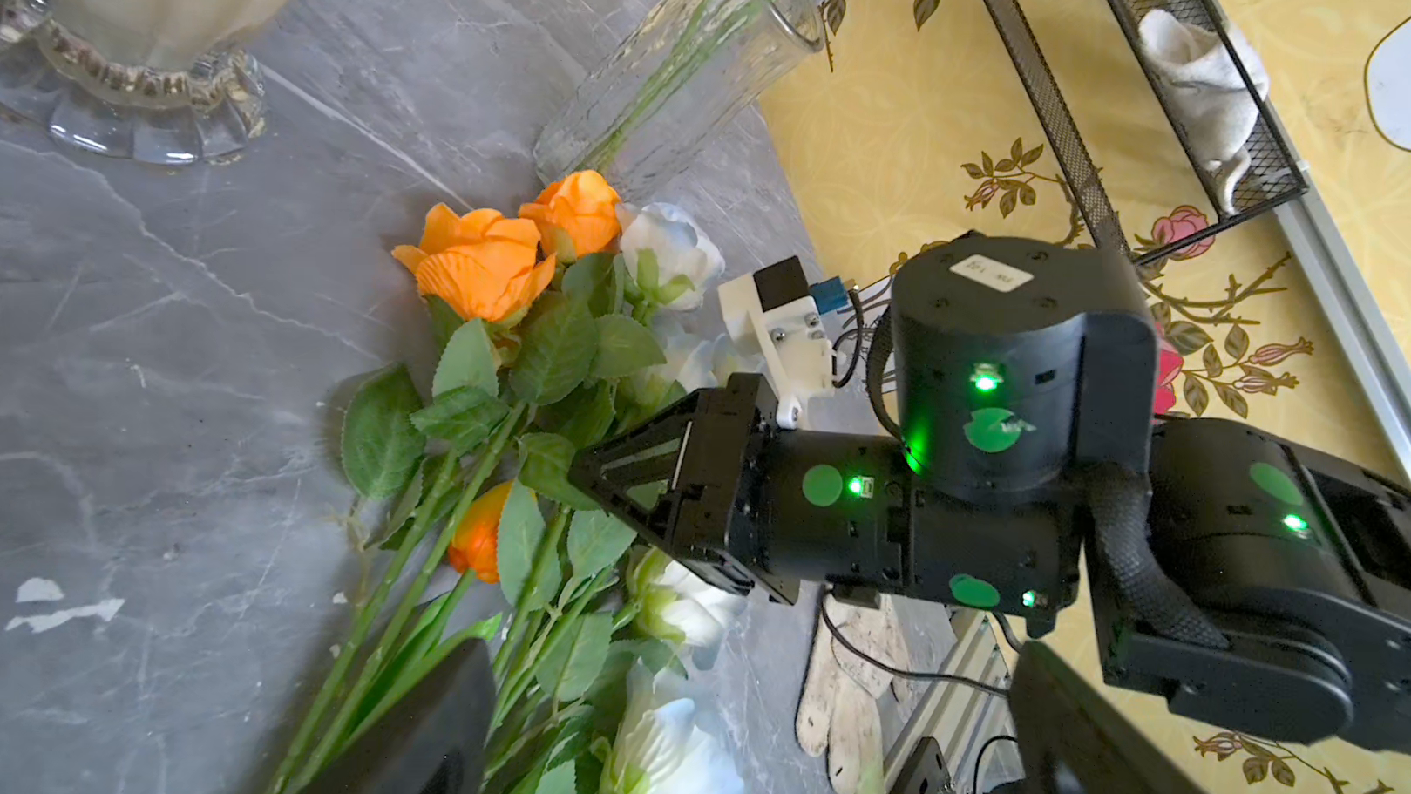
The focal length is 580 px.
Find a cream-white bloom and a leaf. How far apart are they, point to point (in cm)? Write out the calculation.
Cream-white bloom: pixel (672, 777), depth ≈ 25.6 cm
Leaf: pixel (382, 446), depth ≈ 25.9 cm
Offset across the image ≈ 18.7 cm
Depth offset = 25.9 - 25.6 = 0.3 cm
Total distance = sqrt(offset across the image^2 + depth offset^2) = sqrt(18.7^2 + 0.3^2) = 18.7 cm
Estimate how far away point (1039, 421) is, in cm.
15.8
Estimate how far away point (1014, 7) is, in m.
0.59
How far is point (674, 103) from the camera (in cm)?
34.2
